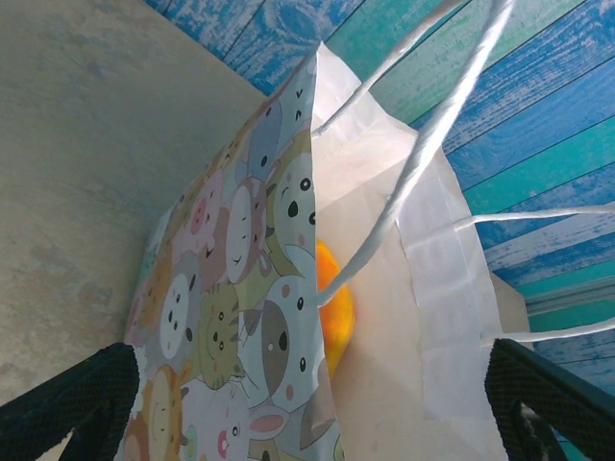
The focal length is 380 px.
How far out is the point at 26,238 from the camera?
30.7 centimetres

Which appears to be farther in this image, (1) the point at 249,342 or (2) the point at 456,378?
(2) the point at 456,378

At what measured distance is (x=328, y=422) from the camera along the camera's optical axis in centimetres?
11.5

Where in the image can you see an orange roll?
(334, 307)

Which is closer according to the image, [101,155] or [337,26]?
[101,155]

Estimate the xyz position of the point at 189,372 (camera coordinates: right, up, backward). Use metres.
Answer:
(-0.062, -0.073, -0.192)

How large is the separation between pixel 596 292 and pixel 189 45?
991 mm

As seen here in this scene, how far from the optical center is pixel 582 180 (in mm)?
650

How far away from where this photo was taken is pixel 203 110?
48.4cm

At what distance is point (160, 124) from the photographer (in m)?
0.434

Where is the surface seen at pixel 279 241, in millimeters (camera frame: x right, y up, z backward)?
(-12, -4, -155)

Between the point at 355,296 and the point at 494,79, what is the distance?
427mm

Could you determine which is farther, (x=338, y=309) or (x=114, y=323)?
(x=114, y=323)

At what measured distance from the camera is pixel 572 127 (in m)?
0.573

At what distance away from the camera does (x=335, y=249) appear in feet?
1.041

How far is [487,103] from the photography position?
56.3 centimetres

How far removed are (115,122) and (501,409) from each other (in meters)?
0.430

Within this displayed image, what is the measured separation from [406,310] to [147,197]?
0.286m
